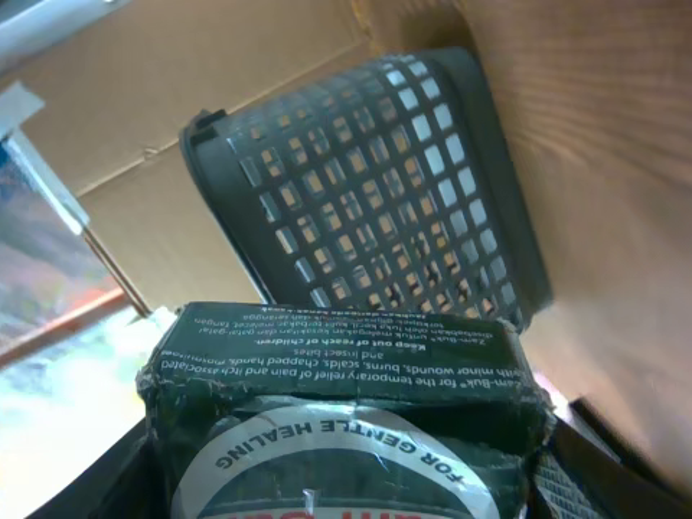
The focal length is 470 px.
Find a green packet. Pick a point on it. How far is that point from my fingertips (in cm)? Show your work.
Where the fingertips would meet: pixel (323, 429), depth ~ 9.5 cm
Green packet: pixel (333, 413), depth ~ 6.6 cm
Forward = object depth - fingertip depth = 6.6 - 9.5 = -2.9 cm
Right of the fingertips ~ 0.2 cm
Down from the fingertips ~ -1.3 cm
Total distance = sqrt(forward**2 + right**2 + down**2) = sqrt((-2.9)**2 + 0.2**2 + (-1.3)**2) = 3.2 cm
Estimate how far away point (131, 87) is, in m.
0.74
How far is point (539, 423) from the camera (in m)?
0.07
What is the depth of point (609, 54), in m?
0.27
